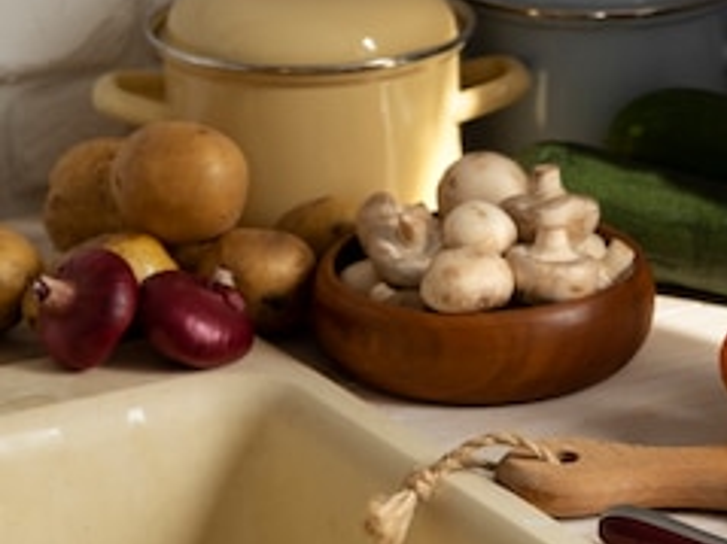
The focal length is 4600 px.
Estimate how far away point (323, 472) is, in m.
2.31
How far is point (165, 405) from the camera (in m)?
2.34
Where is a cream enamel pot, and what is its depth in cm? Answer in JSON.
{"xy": [317, 74], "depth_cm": 251.8}
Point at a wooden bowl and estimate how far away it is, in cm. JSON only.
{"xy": [482, 338], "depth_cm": 232.5}
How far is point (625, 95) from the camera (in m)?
2.68
